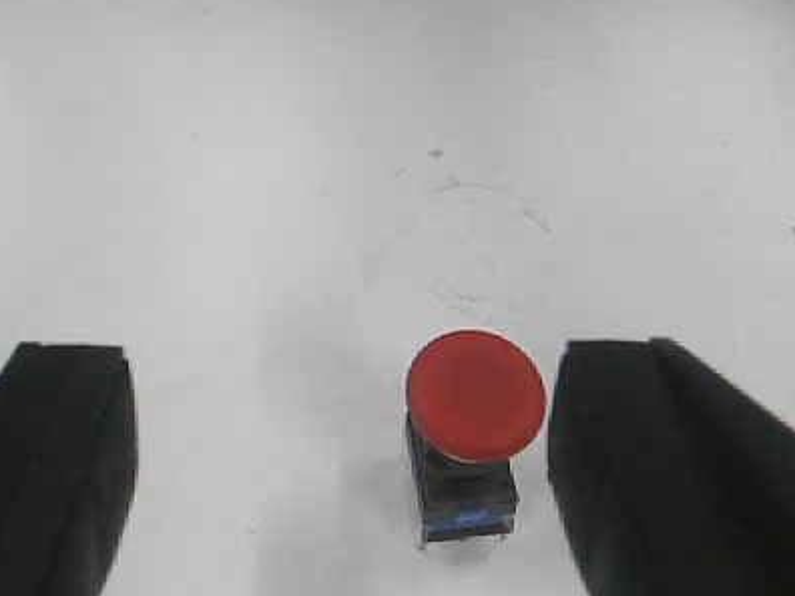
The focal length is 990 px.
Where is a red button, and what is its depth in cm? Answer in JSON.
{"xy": [474, 390], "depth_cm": 27.3}
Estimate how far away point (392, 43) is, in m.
0.476
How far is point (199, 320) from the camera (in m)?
0.378
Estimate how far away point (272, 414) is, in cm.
35.4
